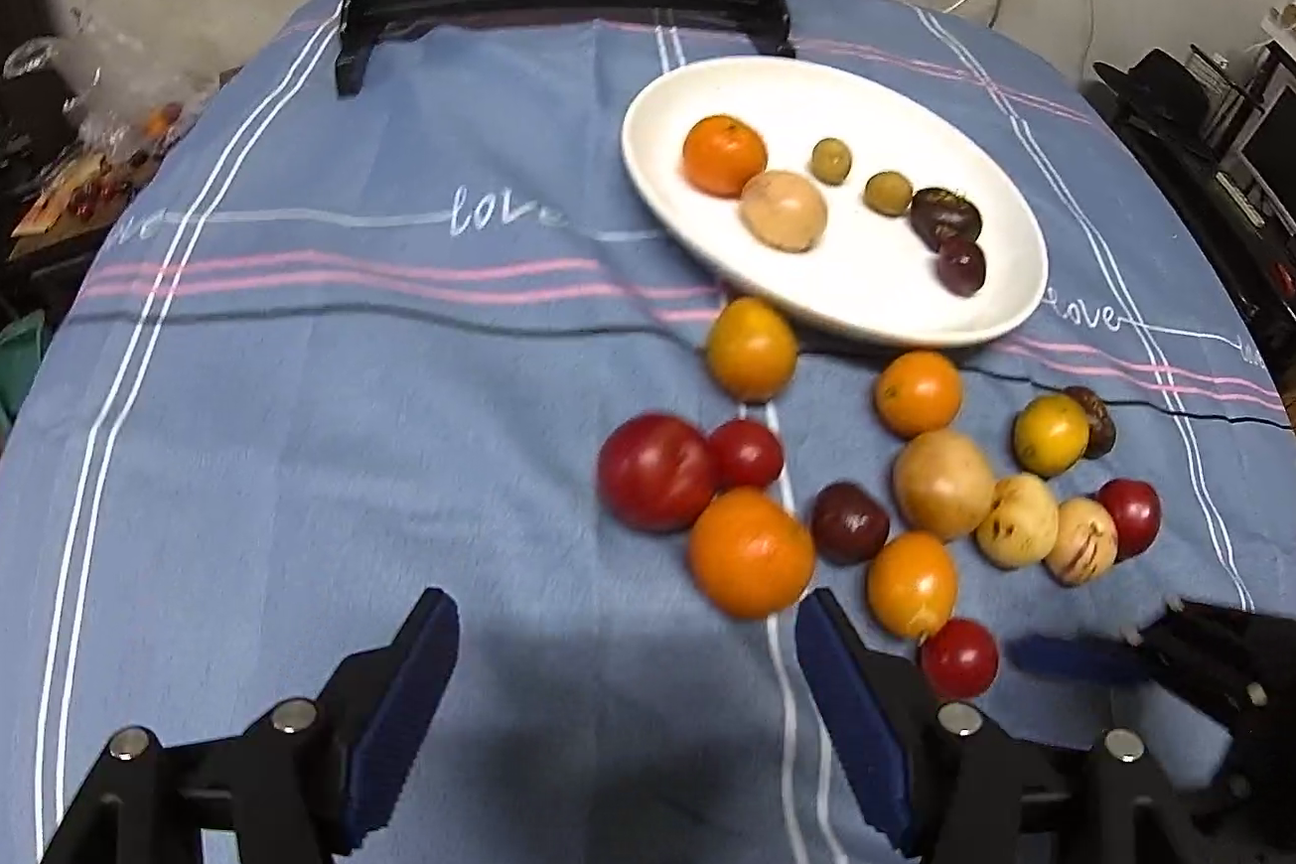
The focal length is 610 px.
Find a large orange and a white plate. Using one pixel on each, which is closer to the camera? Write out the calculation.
Large orange: pixel (750, 553), depth ≈ 18.7 cm
White plate: pixel (857, 264), depth ≈ 29.6 cm
Compare the depths: 18.7 < 29.6
Closer to the camera: large orange
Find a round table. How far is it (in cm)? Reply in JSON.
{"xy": [278, 424], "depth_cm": 22.9}
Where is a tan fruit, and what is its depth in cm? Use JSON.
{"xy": [785, 211], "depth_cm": 27.7}
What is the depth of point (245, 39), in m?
0.87
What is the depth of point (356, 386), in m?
0.24
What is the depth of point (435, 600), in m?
0.11
